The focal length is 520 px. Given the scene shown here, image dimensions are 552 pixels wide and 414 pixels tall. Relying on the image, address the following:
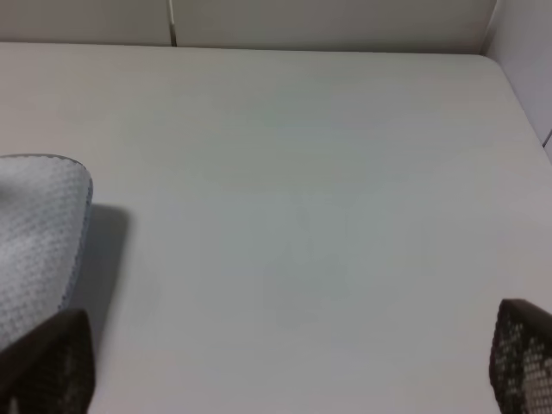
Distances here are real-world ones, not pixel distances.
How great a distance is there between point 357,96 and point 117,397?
411 millimetres

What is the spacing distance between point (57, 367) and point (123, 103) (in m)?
0.507

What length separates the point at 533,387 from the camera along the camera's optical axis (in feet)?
0.356

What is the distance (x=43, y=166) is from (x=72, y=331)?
0.345 meters

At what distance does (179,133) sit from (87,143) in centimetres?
9.2

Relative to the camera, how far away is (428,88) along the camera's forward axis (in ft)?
2.055

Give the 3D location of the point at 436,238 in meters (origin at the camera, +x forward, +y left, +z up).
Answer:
(0.474, -0.143, -0.027)

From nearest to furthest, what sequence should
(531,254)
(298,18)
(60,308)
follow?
(60,308) → (531,254) → (298,18)

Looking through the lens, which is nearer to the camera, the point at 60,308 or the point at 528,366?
the point at 528,366

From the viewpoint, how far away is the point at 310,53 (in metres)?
0.665

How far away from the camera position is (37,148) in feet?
1.722

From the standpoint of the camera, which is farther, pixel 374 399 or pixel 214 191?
pixel 214 191

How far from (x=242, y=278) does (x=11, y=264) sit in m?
0.170

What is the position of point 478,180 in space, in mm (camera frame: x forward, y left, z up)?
(527, -199, 28)

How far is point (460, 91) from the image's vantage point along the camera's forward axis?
625 mm

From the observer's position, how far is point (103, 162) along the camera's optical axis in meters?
0.518

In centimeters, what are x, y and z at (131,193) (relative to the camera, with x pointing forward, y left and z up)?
(49.2, 13.7, 1.4)

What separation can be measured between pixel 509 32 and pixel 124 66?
18.46 inches

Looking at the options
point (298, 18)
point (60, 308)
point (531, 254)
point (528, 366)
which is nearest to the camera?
point (528, 366)

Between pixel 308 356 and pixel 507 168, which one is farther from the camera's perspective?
pixel 507 168

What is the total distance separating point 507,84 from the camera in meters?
0.638

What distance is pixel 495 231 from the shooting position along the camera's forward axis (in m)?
0.483

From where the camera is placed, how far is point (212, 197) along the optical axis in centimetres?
49.5
